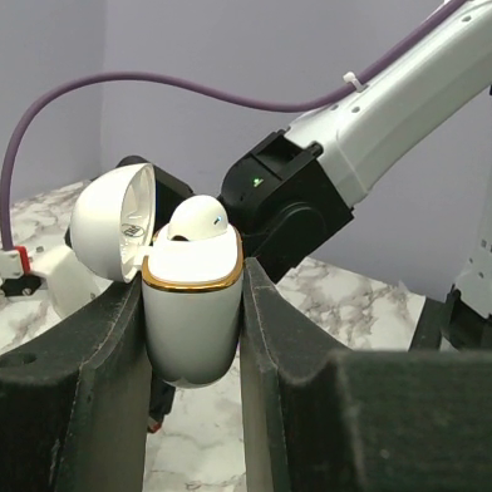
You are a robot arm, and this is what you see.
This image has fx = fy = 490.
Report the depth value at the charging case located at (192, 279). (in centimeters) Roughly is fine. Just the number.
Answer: 10
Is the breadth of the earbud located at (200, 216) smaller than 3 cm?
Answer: yes
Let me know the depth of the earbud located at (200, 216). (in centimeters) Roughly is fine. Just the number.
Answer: 13
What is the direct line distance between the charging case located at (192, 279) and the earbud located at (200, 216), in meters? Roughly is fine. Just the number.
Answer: 0.03
